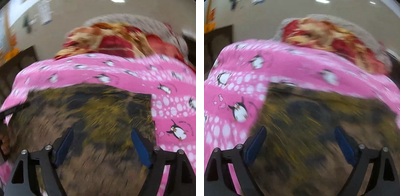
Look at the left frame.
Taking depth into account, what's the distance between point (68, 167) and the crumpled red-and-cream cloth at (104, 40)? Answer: around 73.8 cm
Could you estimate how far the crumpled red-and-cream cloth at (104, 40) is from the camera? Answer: around 60.0 cm
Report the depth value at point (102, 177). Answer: around 11.6 cm
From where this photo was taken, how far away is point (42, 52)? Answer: around 129.7 cm
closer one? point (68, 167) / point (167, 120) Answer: point (68, 167)
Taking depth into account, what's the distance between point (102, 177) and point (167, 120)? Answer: around 19.2 cm
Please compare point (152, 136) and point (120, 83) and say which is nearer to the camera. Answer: point (152, 136)
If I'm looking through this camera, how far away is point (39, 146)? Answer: around 16.8 cm
